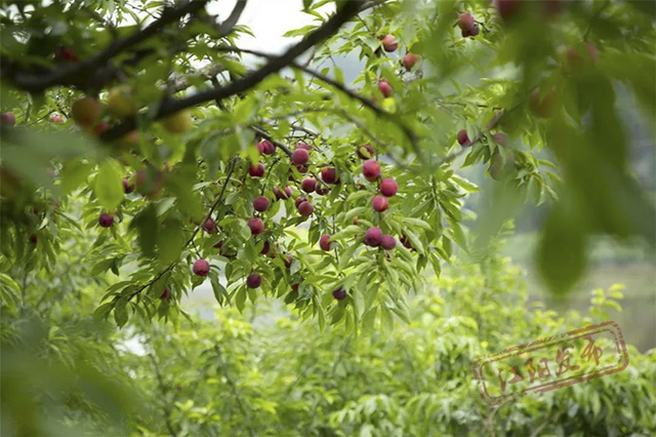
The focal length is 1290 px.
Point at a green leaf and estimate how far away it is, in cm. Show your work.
Pixel: (109, 186)
Endpoints: (109, 159), (110, 210)
Apparent size = sqrt((110 - 109)**2 + (210 - 159)**2) = 51 px
Physical size ~ 7.0 cm
Distance = focal length * physical size / apparent size = 1290 * 7.0 / 51 = 177.1 cm
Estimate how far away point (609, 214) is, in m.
1.21
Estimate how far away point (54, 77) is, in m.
1.64
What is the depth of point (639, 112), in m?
1.36
